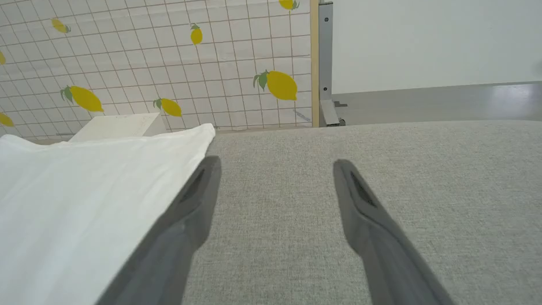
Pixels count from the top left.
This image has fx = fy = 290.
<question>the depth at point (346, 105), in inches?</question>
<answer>39.7 in</answer>
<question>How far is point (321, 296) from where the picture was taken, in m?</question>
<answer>0.159 m</answer>
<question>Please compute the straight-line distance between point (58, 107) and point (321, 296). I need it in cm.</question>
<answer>102.3 cm</answer>
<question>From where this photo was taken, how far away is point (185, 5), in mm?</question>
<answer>665 mm</answer>
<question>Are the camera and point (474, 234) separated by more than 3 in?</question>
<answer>yes</answer>
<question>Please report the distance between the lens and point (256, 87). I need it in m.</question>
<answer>0.785 m</answer>
